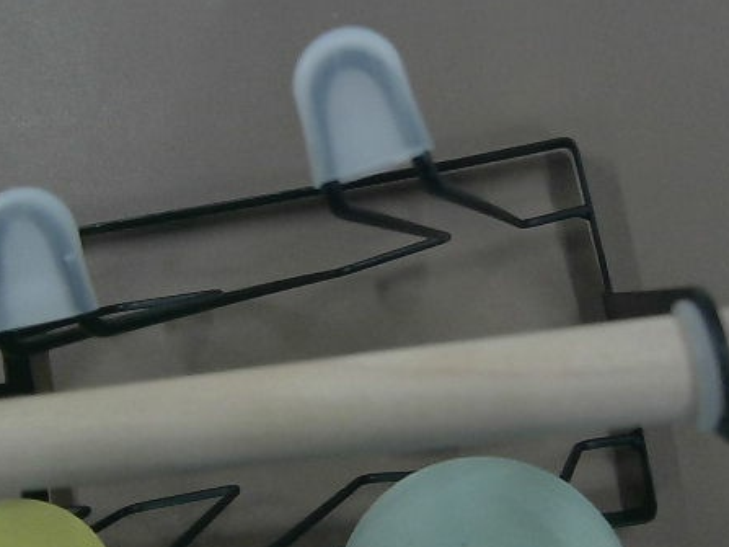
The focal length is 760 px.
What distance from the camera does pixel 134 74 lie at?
0.312m

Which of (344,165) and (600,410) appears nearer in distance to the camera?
(600,410)

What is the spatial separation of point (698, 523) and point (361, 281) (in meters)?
0.145

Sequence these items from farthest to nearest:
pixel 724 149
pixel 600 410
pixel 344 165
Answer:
pixel 724 149
pixel 344 165
pixel 600 410

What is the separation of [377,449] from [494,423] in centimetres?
1.7

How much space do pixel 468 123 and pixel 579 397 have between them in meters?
0.199

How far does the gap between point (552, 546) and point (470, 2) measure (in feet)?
0.671

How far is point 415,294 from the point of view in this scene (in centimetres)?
28.1

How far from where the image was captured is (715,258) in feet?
0.850

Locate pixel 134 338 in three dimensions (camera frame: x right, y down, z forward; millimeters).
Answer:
(-90, 25, 304)

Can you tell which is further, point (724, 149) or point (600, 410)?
point (724, 149)

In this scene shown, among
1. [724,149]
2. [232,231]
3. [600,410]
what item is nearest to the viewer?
[600,410]

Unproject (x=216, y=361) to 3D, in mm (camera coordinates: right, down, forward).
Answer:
(-57, 34, 296)

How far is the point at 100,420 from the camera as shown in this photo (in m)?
0.109

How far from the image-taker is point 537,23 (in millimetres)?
276

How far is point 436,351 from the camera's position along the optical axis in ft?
0.338

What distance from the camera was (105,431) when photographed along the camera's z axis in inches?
4.26

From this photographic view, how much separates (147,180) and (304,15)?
0.091m

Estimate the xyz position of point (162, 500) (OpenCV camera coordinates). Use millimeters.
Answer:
(-76, 86, 296)

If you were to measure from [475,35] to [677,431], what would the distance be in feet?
0.529

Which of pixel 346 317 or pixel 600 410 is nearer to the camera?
pixel 600 410

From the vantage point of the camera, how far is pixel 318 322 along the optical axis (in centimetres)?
28.8

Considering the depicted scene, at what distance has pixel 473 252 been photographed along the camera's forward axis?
0.910 feet
